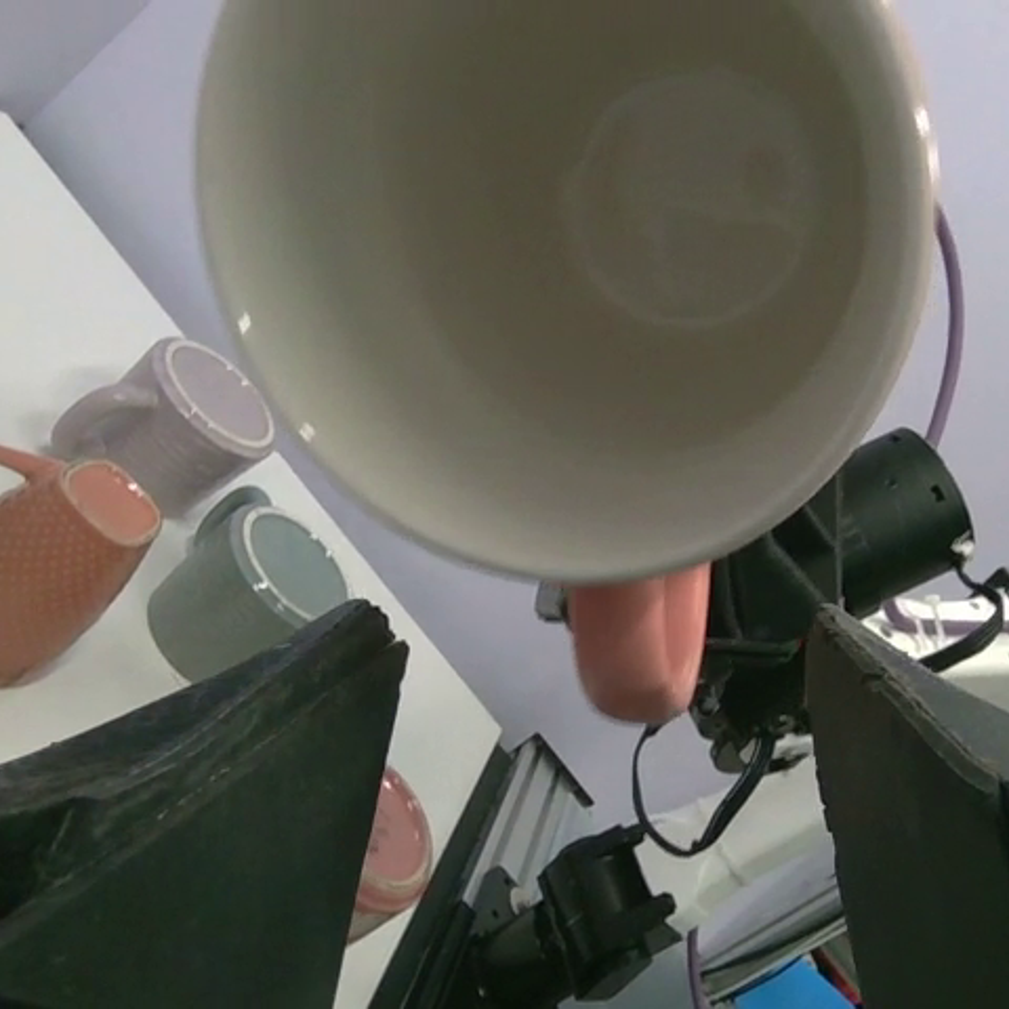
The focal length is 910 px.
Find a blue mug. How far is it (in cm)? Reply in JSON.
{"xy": [257, 579], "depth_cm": 53.1}
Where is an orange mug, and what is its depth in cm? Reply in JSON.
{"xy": [15, 577], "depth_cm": 40.9}
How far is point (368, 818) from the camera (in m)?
0.134
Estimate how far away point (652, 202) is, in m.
0.138
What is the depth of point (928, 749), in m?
0.086
